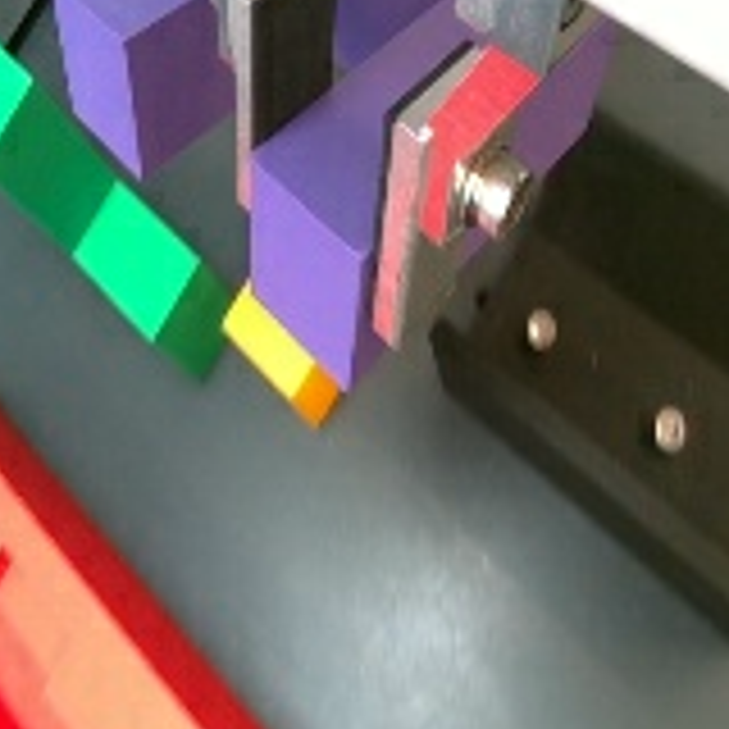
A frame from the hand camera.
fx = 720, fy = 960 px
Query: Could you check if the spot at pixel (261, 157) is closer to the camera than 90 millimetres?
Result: no
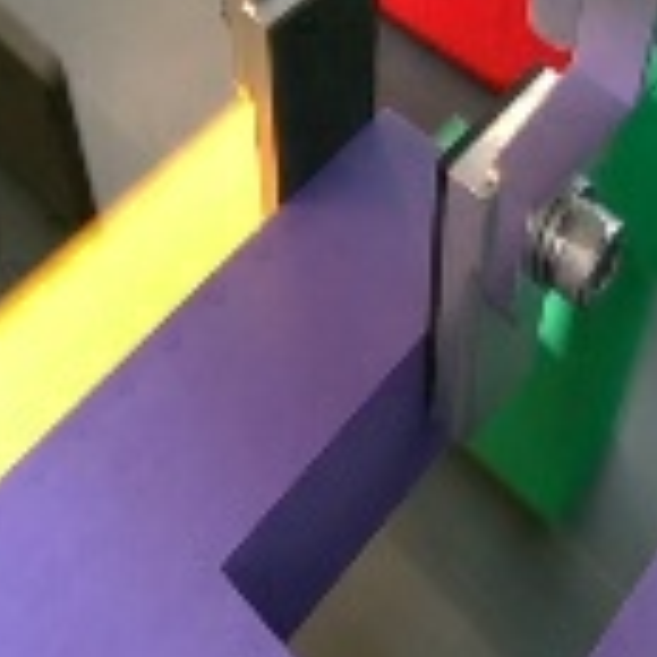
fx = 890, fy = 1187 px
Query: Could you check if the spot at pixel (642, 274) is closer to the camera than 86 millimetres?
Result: no
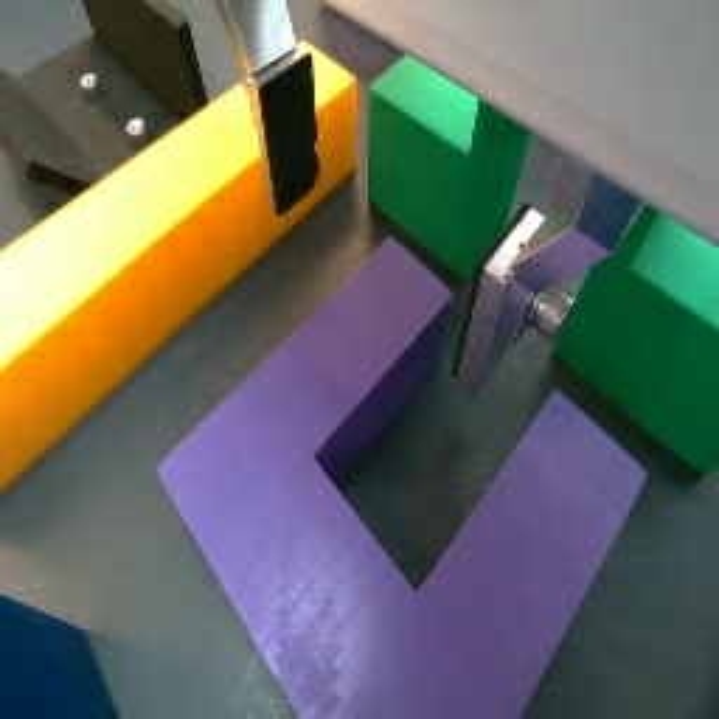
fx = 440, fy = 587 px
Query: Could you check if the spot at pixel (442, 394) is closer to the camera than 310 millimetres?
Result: yes
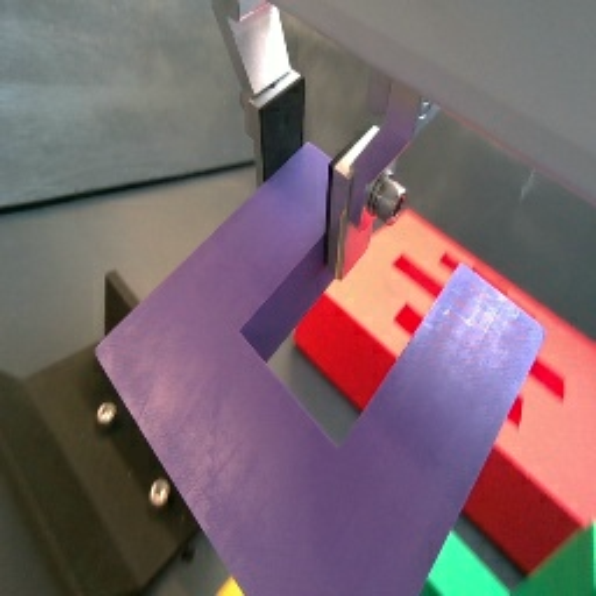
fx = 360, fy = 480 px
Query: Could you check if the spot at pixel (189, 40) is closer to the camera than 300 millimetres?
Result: no
